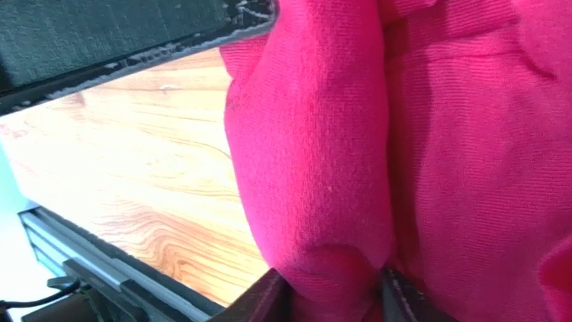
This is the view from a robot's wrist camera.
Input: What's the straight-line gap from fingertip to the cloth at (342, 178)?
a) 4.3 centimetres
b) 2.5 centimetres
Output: a
